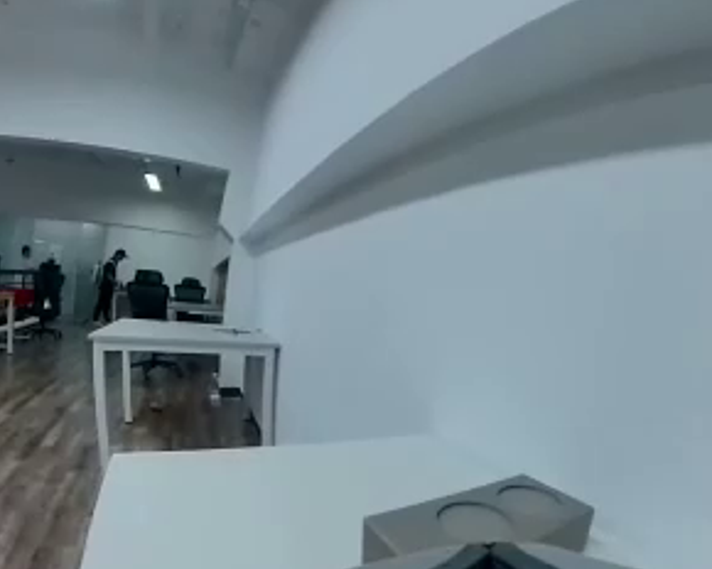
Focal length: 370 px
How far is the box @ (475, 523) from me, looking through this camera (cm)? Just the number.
32.3
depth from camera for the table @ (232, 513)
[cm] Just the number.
45.0
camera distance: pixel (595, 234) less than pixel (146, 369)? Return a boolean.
True
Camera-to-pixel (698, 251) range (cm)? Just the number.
34.5
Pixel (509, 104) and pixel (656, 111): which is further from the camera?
pixel (509, 104)
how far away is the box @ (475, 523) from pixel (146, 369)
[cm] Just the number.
467.4
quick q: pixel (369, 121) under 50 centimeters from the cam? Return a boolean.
False
